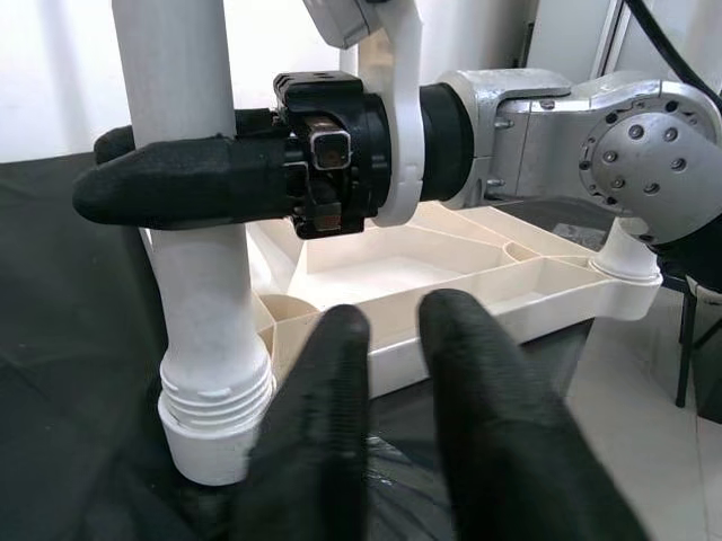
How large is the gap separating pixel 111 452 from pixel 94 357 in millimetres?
79

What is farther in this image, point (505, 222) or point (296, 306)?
point (505, 222)

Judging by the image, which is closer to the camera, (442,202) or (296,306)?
(442,202)

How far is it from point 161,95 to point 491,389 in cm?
14.0

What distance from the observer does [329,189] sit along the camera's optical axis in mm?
161

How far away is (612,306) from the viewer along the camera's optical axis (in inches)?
14.59

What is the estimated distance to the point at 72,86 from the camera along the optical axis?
656 millimetres

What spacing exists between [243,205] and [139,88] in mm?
52

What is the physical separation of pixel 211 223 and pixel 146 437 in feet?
0.420

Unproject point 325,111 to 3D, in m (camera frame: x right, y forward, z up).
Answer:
(-0.013, 0.156, 0.056)

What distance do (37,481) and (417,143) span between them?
0.680 ft

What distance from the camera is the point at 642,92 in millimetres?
177

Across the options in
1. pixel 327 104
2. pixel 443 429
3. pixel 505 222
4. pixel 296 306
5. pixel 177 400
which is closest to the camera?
pixel 443 429

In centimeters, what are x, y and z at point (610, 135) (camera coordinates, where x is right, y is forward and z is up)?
(9.9, 18.2, 5.5)

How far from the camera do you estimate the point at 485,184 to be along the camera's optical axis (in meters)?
0.188

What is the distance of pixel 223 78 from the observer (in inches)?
6.08

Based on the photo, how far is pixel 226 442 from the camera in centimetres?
20.2

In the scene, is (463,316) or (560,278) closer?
(463,316)

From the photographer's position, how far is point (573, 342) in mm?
346

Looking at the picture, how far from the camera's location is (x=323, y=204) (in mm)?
161

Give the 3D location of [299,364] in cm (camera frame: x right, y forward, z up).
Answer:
(-1.1, 7.7, -1.5)

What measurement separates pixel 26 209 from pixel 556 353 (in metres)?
0.538

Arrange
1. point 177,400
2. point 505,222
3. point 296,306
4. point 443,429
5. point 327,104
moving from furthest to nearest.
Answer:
point 505,222
point 296,306
point 177,400
point 327,104
point 443,429
